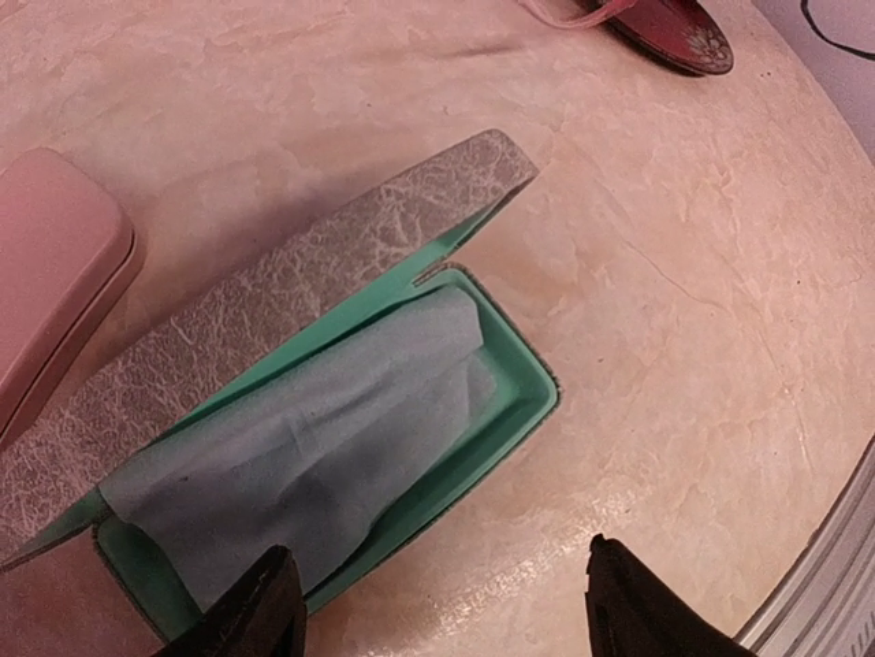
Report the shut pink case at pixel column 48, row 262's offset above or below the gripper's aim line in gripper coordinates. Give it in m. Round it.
up by 0.05

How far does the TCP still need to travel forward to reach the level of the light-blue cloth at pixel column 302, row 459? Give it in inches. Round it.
2

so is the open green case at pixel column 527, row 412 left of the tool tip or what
nope

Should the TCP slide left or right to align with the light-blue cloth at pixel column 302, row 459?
left

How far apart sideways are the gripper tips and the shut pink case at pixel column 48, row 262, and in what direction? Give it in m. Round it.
left by 0.13

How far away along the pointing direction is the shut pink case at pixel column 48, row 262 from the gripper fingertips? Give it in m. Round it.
0.06

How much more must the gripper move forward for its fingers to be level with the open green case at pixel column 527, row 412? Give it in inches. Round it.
3

